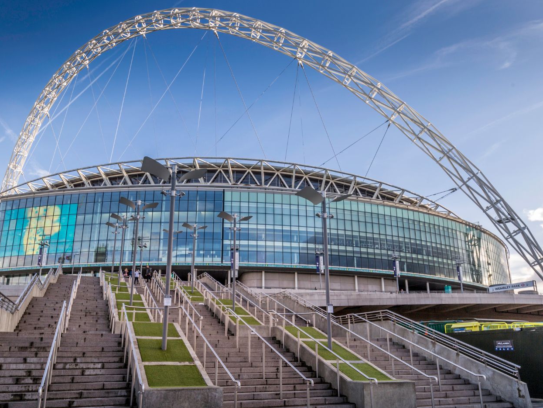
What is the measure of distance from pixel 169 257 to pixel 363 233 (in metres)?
53.6

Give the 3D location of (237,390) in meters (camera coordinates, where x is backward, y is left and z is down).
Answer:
(-12.77, 0.95, 5.16)

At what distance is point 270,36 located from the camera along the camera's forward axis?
5322 cm

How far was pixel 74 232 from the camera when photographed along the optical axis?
209 feet

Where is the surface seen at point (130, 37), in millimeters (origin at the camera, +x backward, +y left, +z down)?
(-65769, 20340, -23937)

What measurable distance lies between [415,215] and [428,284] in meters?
10.7

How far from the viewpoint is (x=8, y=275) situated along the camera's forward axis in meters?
66.4

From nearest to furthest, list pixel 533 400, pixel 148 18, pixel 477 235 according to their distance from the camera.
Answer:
1. pixel 533 400
2. pixel 148 18
3. pixel 477 235

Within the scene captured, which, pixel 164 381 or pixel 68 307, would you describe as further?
pixel 68 307

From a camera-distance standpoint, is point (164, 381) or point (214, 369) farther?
point (214, 369)

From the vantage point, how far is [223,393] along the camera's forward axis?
503 inches

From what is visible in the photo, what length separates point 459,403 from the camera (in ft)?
49.8

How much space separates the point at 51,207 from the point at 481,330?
60.2 m

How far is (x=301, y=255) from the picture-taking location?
6230 centimetres

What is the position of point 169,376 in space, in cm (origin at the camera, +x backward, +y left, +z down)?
(-1190, 267, 447)

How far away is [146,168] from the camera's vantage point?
15884 millimetres

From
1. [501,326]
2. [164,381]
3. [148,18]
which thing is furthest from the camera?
[148,18]

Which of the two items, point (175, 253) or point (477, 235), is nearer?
point (175, 253)

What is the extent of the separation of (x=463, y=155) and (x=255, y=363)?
48.8 m

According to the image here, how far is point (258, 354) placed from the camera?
1668 cm

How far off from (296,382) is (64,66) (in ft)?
259

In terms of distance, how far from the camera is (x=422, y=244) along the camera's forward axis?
234 ft

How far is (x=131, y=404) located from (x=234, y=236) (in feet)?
56.1
